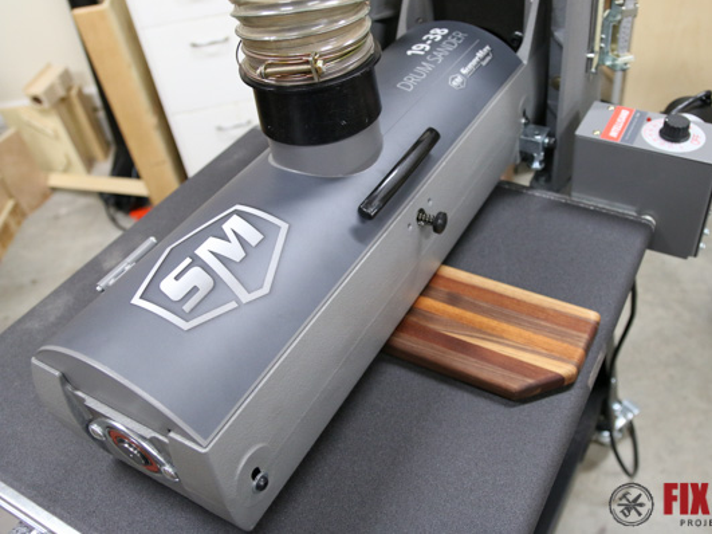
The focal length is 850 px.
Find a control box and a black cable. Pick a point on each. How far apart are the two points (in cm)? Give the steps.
Control box: at (652, 169), depth ≈ 90.2 cm
Black cable: at (613, 383), depth ≈ 115.8 cm
Offset in the image plane ≈ 26.6 cm
Depth offset = 115.8 − 90.2 = 25.6 cm
Distance = √(offset in the image plane² + depth offset²) = √(26.6² + 25.6²) = 36.9 cm
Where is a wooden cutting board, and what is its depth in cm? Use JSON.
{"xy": [494, 336], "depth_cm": 82.5}
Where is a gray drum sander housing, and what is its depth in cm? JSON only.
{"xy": [286, 287], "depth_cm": 70.5}
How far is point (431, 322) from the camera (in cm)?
84.3
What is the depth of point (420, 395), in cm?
80.6
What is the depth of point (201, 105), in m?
1.648
